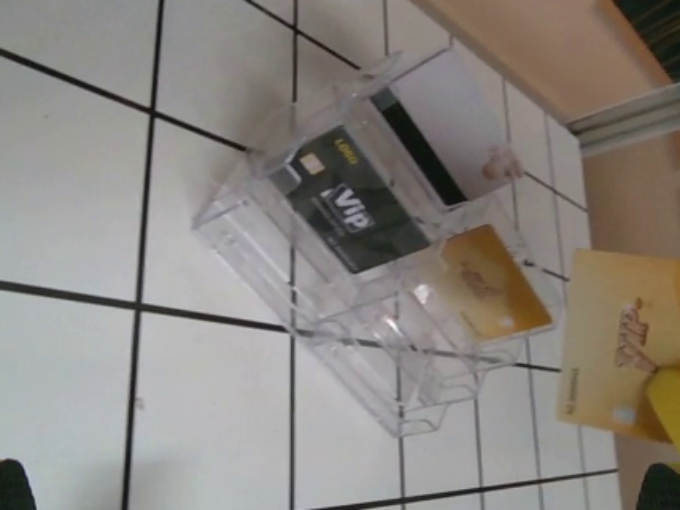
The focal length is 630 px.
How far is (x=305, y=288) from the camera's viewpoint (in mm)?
374

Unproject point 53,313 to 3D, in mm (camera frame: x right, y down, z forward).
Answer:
(-120, 25, 259)

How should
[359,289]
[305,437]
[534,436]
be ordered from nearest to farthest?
1. [305,437]
2. [359,289]
3. [534,436]

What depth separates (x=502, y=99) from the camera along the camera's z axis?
64.6 centimetres

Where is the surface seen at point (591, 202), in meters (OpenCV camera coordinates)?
(0.330, -0.069, 0.830)

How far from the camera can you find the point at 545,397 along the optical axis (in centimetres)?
58.9

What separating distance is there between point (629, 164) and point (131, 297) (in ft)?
2.348

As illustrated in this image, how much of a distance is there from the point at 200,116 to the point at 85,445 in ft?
0.583

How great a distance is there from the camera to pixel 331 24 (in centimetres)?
44.5

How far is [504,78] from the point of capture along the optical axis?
662mm

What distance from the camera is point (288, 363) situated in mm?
353

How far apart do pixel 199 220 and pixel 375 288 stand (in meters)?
0.110

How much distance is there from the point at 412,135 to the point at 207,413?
180 millimetres

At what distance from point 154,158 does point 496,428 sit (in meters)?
0.351

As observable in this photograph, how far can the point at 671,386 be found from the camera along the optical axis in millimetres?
244

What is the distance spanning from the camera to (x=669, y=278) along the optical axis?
23.4 cm

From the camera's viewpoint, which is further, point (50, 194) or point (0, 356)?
point (50, 194)

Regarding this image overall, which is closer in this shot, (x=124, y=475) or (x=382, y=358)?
(x=124, y=475)

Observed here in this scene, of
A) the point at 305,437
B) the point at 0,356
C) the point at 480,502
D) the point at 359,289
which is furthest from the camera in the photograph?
the point at 480,502

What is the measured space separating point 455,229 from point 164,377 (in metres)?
0.179

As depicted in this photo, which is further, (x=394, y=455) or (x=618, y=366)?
(x=394, y=455)

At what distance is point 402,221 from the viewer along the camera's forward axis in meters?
0.338

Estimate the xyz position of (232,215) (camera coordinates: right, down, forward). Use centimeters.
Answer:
(-5.8, -2.2, 34.1)
